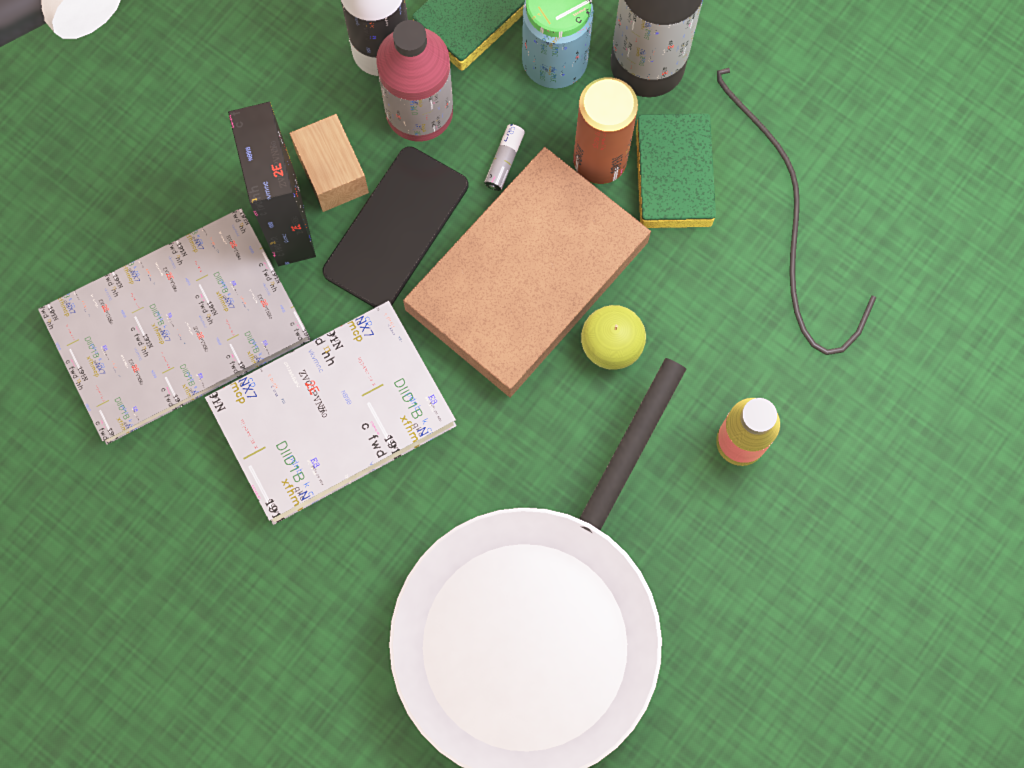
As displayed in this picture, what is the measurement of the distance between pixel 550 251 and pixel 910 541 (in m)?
0.432

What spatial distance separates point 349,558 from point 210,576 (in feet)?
0.422

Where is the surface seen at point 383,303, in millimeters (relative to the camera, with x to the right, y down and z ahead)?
(-123, -77, 1438)

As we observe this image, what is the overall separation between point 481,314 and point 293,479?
233mm

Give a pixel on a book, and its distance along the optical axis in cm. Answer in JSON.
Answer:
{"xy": [330, 412], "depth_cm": 139.2}

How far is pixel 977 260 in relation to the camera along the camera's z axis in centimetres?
146.0

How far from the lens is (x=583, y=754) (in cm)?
131.1

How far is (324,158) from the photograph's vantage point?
1436 mm

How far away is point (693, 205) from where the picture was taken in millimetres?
1444

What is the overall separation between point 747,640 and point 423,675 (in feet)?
0.973

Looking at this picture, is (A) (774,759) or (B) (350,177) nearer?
(A) (774,759)

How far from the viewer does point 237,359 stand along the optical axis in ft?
4.645

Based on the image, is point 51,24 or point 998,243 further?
point 998,243

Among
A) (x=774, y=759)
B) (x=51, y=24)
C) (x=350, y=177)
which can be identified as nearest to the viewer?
(x=51, y=24)

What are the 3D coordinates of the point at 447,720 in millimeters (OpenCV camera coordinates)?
(-58, 301, 1339)

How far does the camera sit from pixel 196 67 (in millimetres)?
1508

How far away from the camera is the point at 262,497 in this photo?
1.372 meters

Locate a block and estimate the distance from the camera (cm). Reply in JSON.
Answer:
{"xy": [329, 162], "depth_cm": 143.5}

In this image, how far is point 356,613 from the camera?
1372 millimetres
